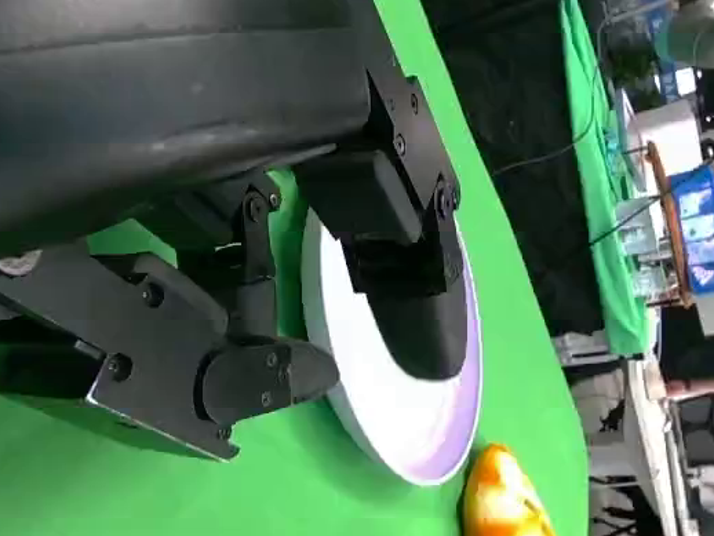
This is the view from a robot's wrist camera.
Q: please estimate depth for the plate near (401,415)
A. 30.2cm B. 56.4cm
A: A
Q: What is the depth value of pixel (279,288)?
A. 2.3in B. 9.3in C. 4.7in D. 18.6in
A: B
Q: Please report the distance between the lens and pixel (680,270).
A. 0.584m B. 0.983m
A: B
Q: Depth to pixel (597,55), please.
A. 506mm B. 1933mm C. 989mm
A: C
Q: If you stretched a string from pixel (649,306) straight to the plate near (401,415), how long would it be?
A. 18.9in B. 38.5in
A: B
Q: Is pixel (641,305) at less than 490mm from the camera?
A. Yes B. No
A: B
